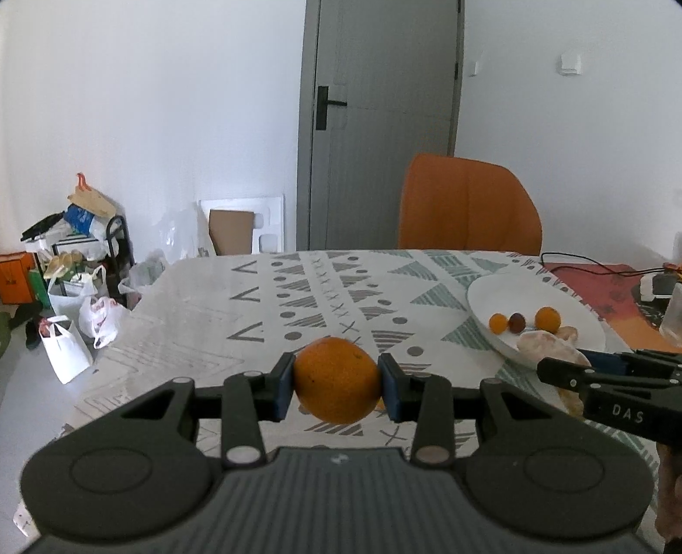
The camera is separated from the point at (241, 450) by 0.06 meters.
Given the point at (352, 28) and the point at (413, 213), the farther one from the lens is the point at (352, 28).
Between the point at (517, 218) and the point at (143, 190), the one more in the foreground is the point at (517, 218).
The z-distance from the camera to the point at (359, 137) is 1.63 meters.
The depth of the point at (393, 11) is 1.31 meters.
